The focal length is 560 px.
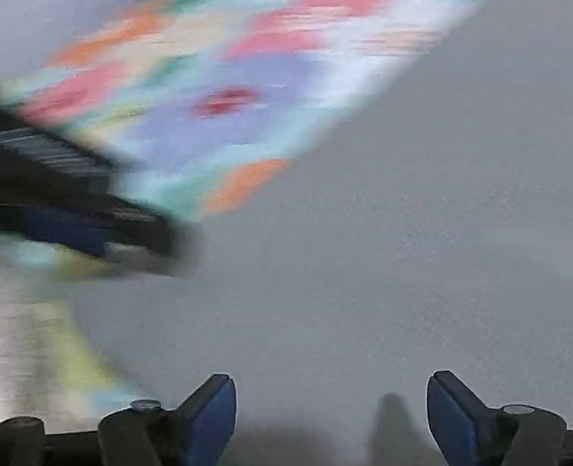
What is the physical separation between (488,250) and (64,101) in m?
0.539

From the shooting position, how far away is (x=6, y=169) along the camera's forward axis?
17.9 cm

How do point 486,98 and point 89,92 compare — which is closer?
point 486,98

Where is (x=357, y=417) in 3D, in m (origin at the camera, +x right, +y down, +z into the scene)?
(0.026, 0.070, 0.205)

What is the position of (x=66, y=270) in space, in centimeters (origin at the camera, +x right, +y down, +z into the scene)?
(-13.9, 2.3, 33.8)

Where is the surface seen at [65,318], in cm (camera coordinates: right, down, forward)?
(-12.8, 4.8, 30.6)

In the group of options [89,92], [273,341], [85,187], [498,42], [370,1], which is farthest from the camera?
[89,92]

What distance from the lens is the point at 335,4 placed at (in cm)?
54.4

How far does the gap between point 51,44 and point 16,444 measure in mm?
1217

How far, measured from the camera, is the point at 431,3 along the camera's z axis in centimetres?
47.6

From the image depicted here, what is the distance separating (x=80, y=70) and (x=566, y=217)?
634 mm

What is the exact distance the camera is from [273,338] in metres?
0.247

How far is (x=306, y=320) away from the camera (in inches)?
9.84

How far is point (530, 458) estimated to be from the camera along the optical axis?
7.3cm

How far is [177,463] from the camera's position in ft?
0.298

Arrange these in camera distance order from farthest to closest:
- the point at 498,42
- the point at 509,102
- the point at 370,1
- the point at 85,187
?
the point at 370,1 → the point at 498,42 → the point at 509,102 → the point at 85,187

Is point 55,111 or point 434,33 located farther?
point 55,111

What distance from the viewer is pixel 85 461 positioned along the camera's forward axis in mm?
83

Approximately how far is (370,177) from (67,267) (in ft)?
0.642

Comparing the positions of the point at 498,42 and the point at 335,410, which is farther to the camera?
the point at 498,42

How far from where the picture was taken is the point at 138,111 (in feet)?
1.683

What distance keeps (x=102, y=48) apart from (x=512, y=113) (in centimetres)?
59.6

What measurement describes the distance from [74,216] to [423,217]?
0.164m
